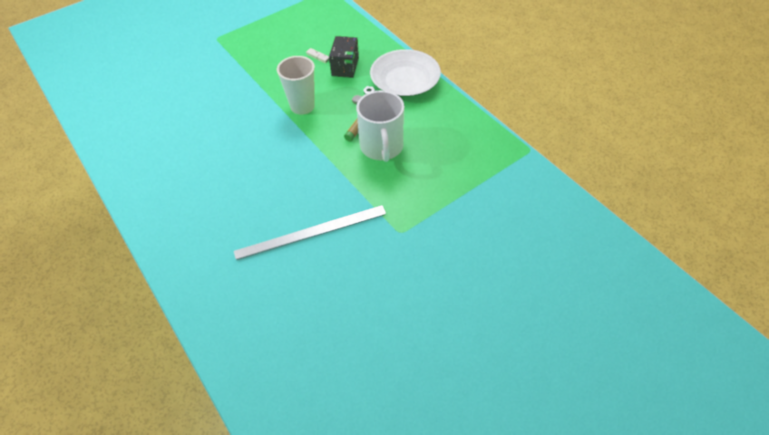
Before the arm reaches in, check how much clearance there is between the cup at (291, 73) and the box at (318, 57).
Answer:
approximately 11 centimeters
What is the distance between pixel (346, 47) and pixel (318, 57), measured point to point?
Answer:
approximately 8 centimeters
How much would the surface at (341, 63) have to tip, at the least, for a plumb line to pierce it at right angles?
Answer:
approximately 90 degrees
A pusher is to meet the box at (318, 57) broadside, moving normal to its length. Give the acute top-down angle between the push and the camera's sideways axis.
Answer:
approximately 52 degrees
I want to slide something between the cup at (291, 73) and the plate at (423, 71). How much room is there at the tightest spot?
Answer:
approximately 12 centimeters
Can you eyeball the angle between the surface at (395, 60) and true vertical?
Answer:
approximately 53 degrees
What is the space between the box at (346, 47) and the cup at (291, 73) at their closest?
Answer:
approximately 7 centimeters
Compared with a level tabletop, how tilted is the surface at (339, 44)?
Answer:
approximately 0 degrees
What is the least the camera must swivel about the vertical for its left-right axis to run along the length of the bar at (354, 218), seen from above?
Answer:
approximately 20 degrees
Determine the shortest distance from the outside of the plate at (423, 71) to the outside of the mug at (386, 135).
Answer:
approximately 7 centimeters
